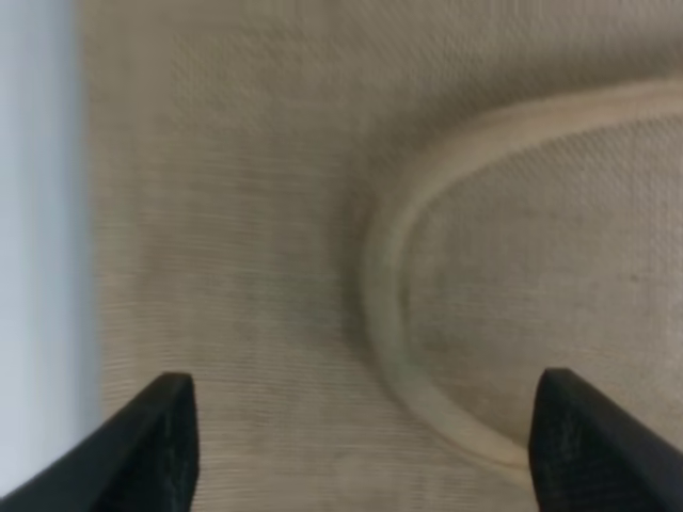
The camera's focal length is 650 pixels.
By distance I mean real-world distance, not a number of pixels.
Judging from the image, how far is the spot at (537, 288) from the spot at (289, 106)? 8.0 cm
What's the distance from my viewpoint to the spot at (396, 42)? 16.0 cm
please estimate depth for the spot at (284, 117) 16.4 cm
